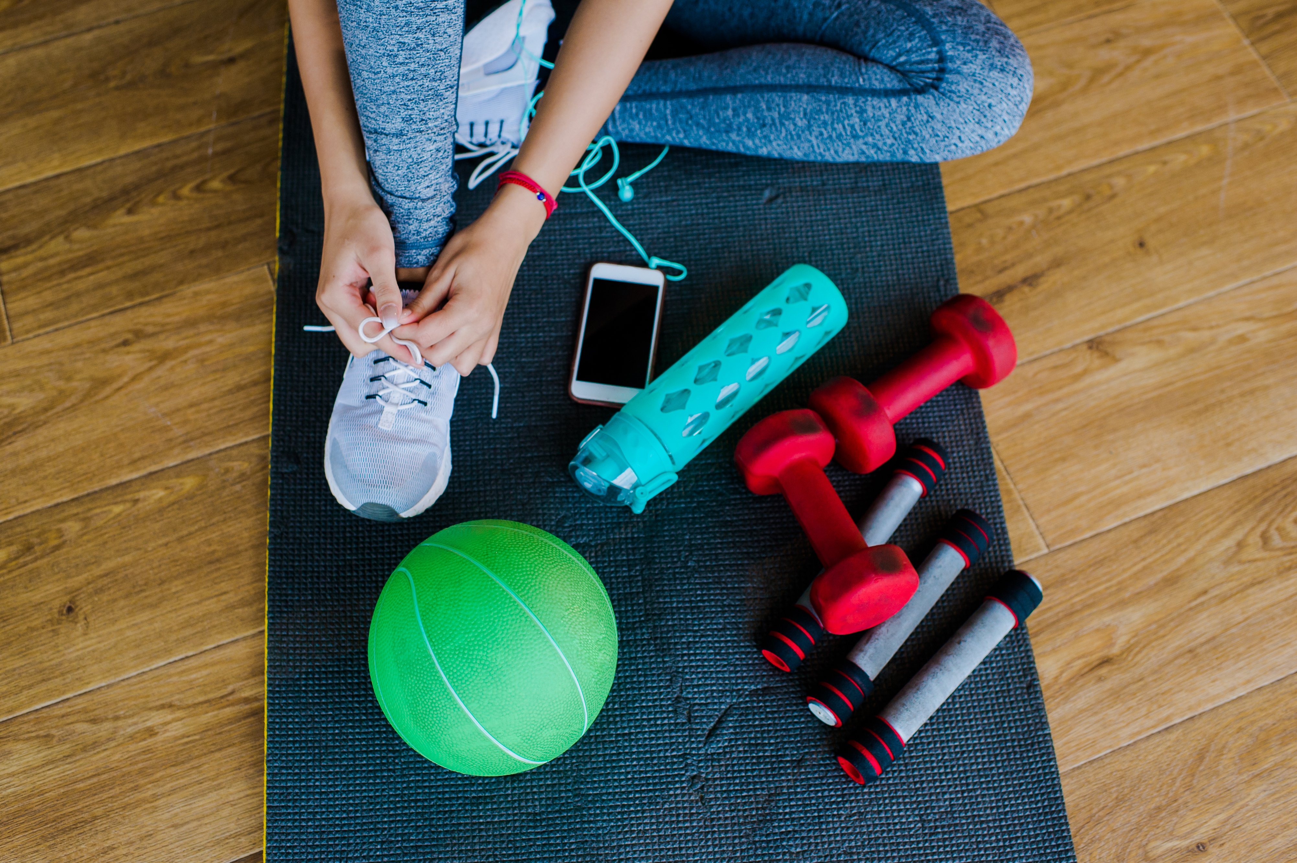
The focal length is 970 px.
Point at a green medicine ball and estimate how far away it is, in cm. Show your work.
Pixel: (492, 647)
Endpoints: (453, 768), (528, 525)
Apparent size = √((528 - 453)² + (768 - 525)²) = 254 px
True size ≈ 17.6 cm
Distance = focal length × true size / apparent size = 970 × 17.6 / 254 = 67.2 cm
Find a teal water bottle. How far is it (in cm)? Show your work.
Pixel: (708, 389)
Endpoints: (586, 493), (835, 285)
Apparent size = √((835 - 586)² + (493 - 285)²) = 324 px
True size ≈ 26.8 cm
Distance = focal length × true size / apparent size = 970 × 26.8 / 324 = 80.2 cm
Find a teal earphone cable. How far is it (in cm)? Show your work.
Pixel: (621, 189)
Endpoints: (538, 92), (681, 279)
Apparent size = √((681 - 538)² + (279 - 92)²) = 235 px
True size ≈ 22.4 cm
Distance = focal length × true size / apparent size = 970 × 22.4 / 235 = 92.5 cm
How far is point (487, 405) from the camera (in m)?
0.87
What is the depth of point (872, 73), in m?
0.85
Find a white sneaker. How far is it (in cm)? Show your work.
Pixel: (390, 437)
Endpoints: (375, 520), (403, 363)
Apparent size = √((403 - 375)² + (520 - 363)²) = 159 px
True size ≈ 13.2 cm
Distance = focal length × true size / apparent size = 970 × 13.2 / 159 = 80.5 cm
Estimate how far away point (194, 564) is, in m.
0.84
